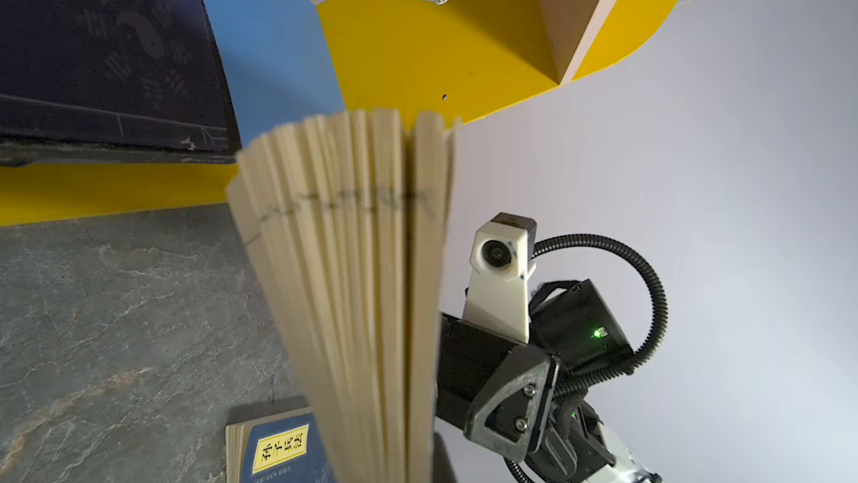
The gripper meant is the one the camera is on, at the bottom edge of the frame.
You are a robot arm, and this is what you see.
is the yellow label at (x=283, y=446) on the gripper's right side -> nope
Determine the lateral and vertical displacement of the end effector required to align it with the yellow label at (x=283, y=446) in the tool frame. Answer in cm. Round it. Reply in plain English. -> In the gripper's own frame, pointing the fingers straight at the yellow label at (x=283, y=446) calls for a shift of 11 cm to the left and 30 cm down.
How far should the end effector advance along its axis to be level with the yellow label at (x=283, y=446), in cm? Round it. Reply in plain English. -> The yellow label at (x=283, y=446) lies ahead of the gripper tips, along the gripper axis, by 23 cm.
